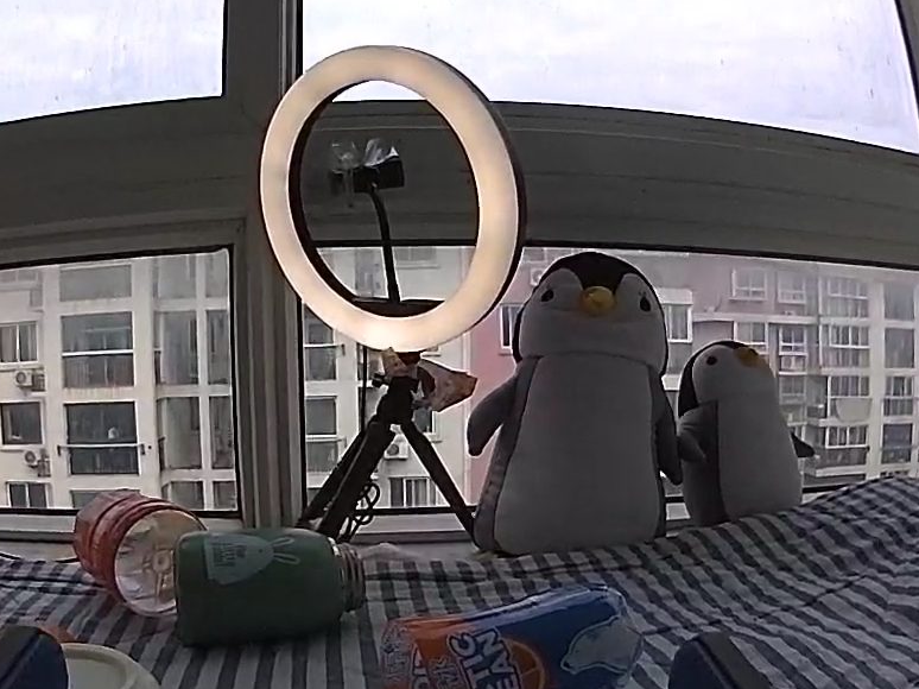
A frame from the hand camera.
Query: When the green jar is spotted after the orange-blue printed cup during a straight side-to-side glance across the photo, toward which side, left or right, is the glance moving? Return JSON.
Result: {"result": "left"}
Query: Which side edge, right or left, would the green jar leave the frame through if it took the shortest horizontal path out? Return JSON.
Result: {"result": "left"}
Query: Switching sharp focus from the green jar to the orange-blue printed cup, should the focus distance move nearer or farther? Return JSON.
Result: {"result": "nearer"}
Query: If the two were slid sideways, each keeping its distance from the camera, until they overlapped in the picture, which of the green jar or the orange-blue printed cup would be on top? Return JSON.
Result: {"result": "the orange-blue printed cup"}
